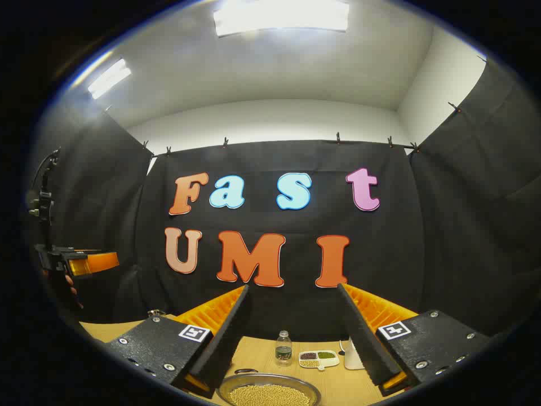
Operator: How far back from the lens is the wooden table @ (262, 352)?
Robot: I'd say 23.4 inches.
Operator: Work out how far pixel (425, 277) is from the camera's viewpoint.
Robot: Roughly 26.2 inches from the viewpoint.
Operator: Between pixel (262, 309) and pixel (269, 159), which is further from where the shot was taken?
Robot: Pixel (269, 159) sits farther back.
Operator: For this image, determine the depth of pixel (282, 256).
Robot: Close to 33.3 inches.
